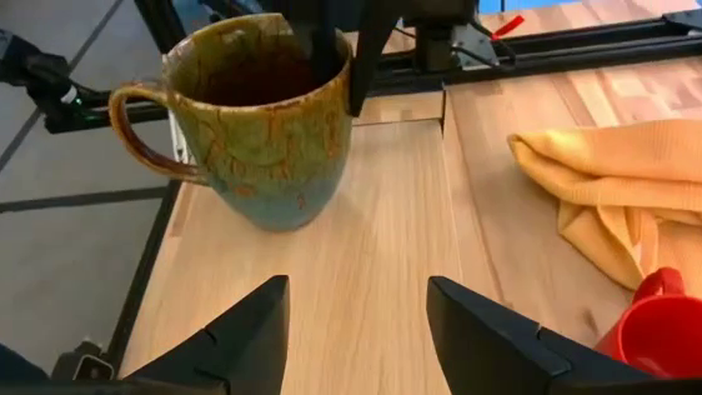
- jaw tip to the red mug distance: 31.3 cm
